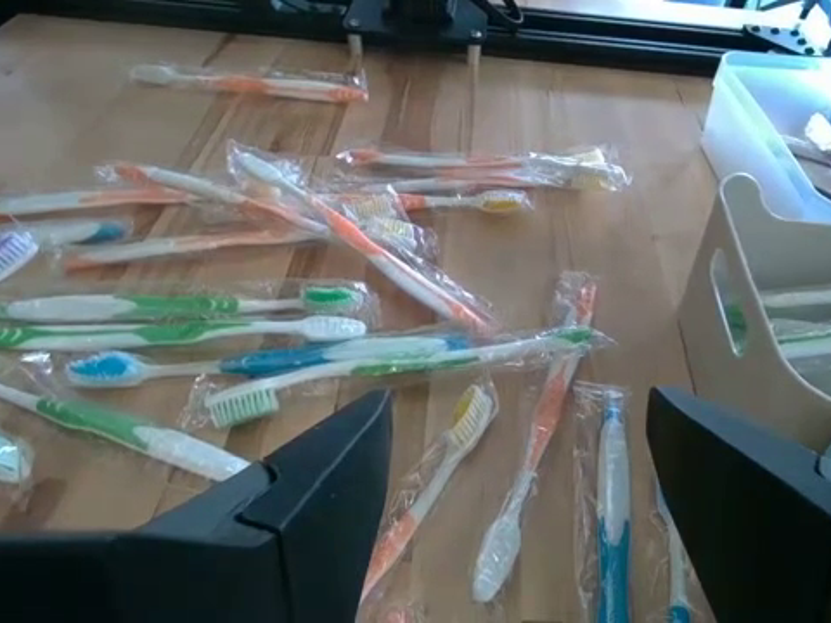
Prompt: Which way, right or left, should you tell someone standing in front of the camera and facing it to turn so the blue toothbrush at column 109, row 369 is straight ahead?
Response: right

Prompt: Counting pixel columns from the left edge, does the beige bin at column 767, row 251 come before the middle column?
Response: no

